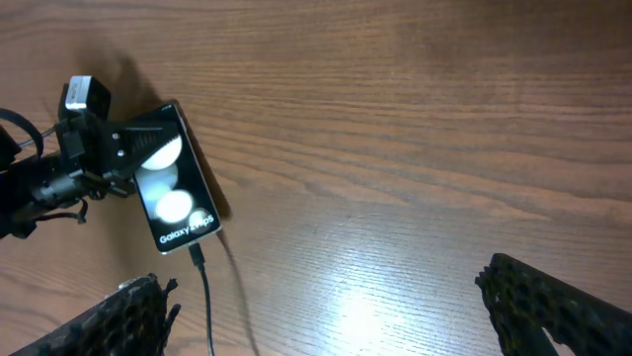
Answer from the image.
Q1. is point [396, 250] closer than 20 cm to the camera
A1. no

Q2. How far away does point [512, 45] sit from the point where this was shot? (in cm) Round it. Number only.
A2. 25

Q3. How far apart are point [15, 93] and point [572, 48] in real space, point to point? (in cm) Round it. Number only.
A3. 71

